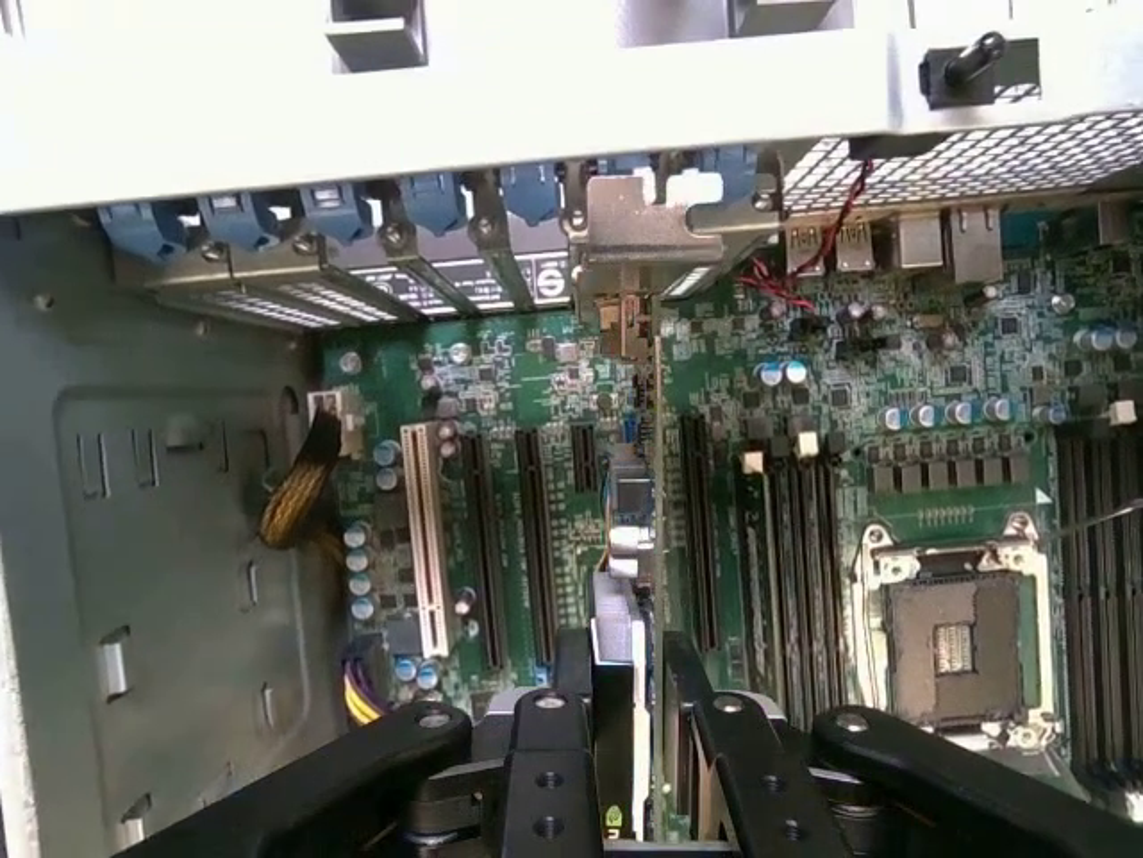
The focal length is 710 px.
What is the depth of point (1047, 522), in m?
0.267
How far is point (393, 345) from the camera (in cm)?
26.5
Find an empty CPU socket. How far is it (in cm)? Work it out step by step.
Pixel: (965, 637)
Endpoints: (952, 579), (958, 724)
Apparent size = sqrt((958 - 952)**2 + (724 - 579)**2) = 145 px
True size ~ 5.7 cm
Distance = focal length * true size / apparent size = 710 * 5.7 / 145 = 27.9 cm
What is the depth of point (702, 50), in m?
0.112
